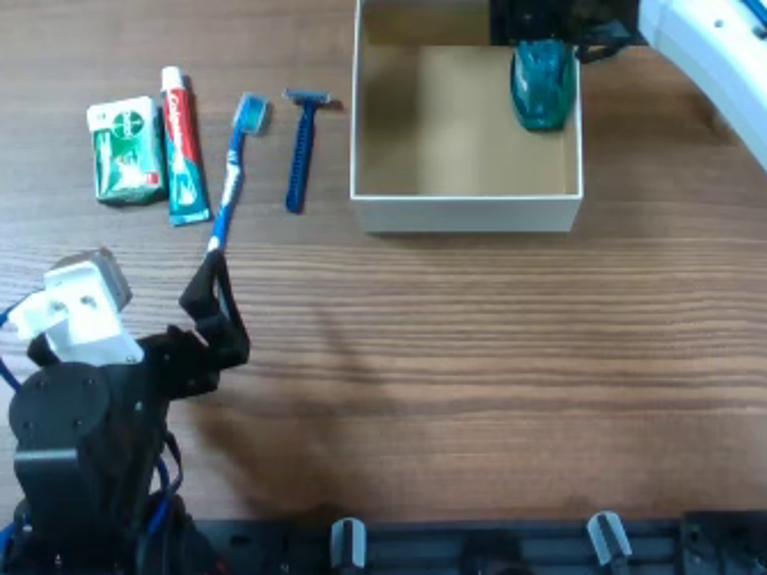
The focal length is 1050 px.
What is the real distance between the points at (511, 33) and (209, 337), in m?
0.295
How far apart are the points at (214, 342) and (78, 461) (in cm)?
16.4
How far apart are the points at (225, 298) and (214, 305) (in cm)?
5.3
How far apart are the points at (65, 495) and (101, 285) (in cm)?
22.9
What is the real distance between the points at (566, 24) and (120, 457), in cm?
39.0
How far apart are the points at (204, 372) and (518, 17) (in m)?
0.323
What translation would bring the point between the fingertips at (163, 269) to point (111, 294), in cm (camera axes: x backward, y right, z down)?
-0.7, -4.2, 2.0
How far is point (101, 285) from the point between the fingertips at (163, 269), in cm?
4.8
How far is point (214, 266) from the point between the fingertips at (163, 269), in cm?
6.0
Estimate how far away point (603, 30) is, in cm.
71.4
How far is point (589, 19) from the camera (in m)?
0.661
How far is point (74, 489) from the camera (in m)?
0.585
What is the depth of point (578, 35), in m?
0.712
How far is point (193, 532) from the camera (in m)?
0.716
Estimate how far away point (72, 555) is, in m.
0.606
